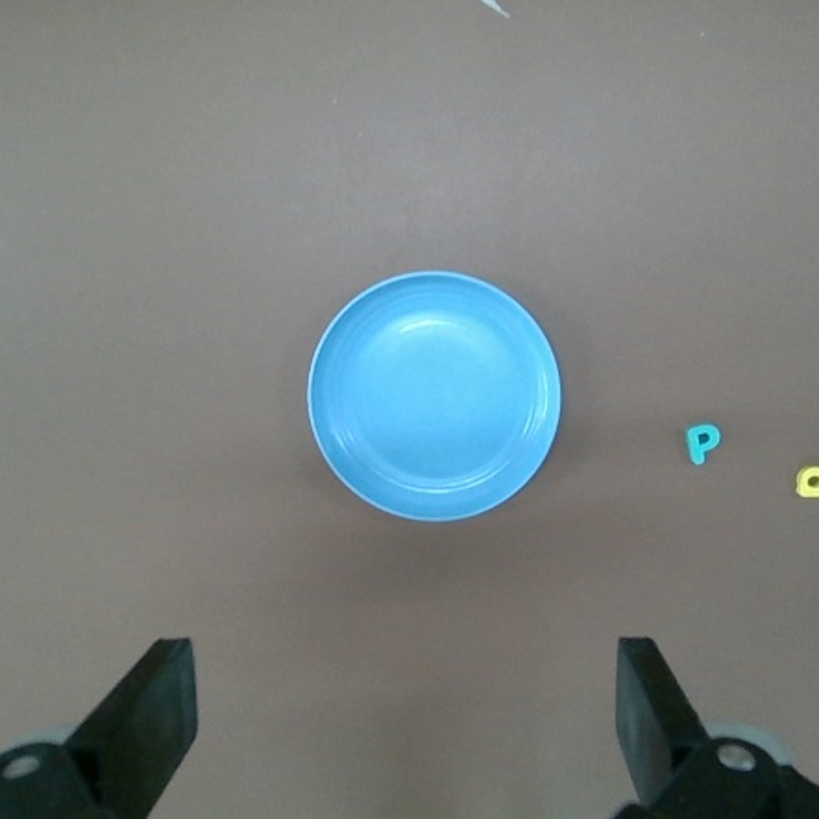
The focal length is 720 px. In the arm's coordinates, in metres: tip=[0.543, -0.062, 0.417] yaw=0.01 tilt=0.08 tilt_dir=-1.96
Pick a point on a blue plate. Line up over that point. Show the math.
Blue plate: at (433, 383)
Going straight down, the gripper lands at: (456, 376)
Error right in the image ≈ -0.018 m
Error up in the image ≈ -0.005 m
Image right, in the arm's axes = (cos(yaw), sin(yaw)) = (cos(0.01), sin(0.01)) = (1.000, 0.010)
Image up, in the arm's axes = (-sin(yaw), cos(yaw)) = (-0.010, 1.000)
Move = error right · image right + error up · image up = -0.018 · (1.000, 0.010) + (-0.005) · (-0.010, 1.000) = (-0.018, -0.005) m
Target = tip + move = (0.543, -0.062) + (-0.018, -0.005) = (0.525, -0.067) m
Distance to move = √((-0.018)² + (-0.005)²) = 0.019 m
Already lined up (within 0.02 m)? 0.019 < 0.02, so yes
